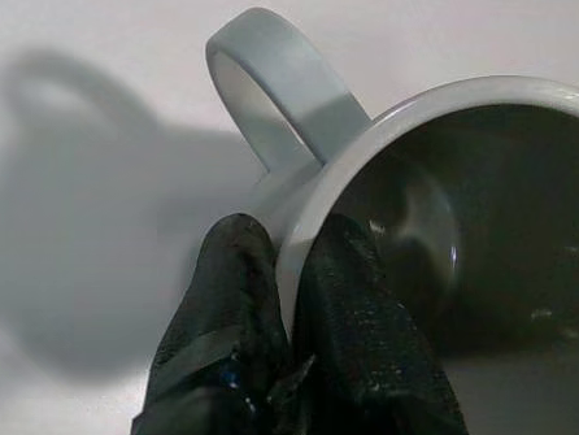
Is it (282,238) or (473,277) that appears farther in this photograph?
(473,277)

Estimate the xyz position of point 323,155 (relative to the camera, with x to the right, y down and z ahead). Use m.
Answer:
(0.006, -0.010, 0.088)

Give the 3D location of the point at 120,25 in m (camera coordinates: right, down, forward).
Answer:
(-0.057, -0.065, 0.171)

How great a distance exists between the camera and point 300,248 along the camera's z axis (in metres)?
0.079

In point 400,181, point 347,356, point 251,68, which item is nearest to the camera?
point 347,356

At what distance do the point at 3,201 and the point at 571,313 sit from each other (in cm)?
15.3

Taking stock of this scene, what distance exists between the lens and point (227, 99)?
0.137 m

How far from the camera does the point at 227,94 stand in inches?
5.24

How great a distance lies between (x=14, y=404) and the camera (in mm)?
150

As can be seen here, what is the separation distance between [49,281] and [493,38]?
0.783 feet

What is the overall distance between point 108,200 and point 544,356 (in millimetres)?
129

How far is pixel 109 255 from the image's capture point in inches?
6.52

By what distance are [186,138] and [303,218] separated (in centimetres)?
11.2

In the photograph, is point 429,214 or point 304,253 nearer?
point 304,253

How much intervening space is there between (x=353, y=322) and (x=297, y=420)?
0.049 ft

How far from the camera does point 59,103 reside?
0.520ft

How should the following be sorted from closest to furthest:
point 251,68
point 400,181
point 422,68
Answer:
point 251,68 → point 400,181 → point 422,68

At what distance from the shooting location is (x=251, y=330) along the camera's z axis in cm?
6.2

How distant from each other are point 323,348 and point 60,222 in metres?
0.120

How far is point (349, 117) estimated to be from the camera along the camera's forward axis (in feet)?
0.294

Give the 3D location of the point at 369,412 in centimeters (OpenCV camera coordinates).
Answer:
(0.8, 2.1, 5.8)

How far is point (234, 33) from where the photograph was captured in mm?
94

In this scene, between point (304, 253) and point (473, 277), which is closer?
point (304, 253)
